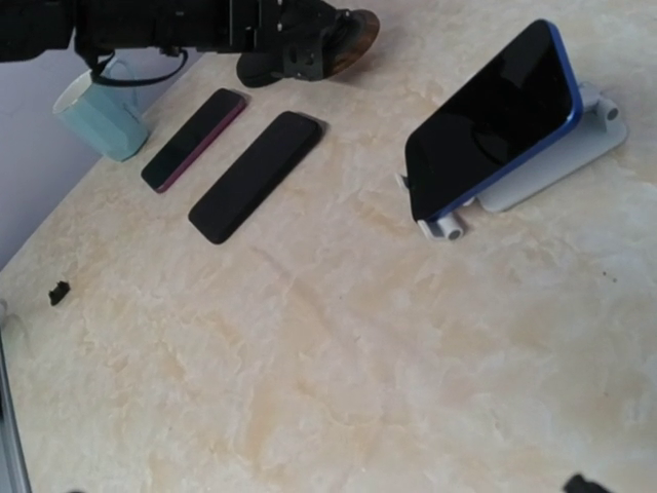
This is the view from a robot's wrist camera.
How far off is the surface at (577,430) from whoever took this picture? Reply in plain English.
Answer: The estimated depth of the surface at (577,430) from the camera is 236 millimeters.
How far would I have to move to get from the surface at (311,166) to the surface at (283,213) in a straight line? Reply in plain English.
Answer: As the crow flies, the surface at (311,166) to the surface at (283,213) is 51 millimeters.
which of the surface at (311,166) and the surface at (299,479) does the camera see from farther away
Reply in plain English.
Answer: Comparing how far the surface at (311,166) and the surface at (299,479) are from the camera, the farther is the surface at (311,166).
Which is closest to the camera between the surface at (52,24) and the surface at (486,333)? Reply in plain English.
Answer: Of the surface at (486,333) and the surface at (52,24), the one nearer the lens is the surface at (486,333).
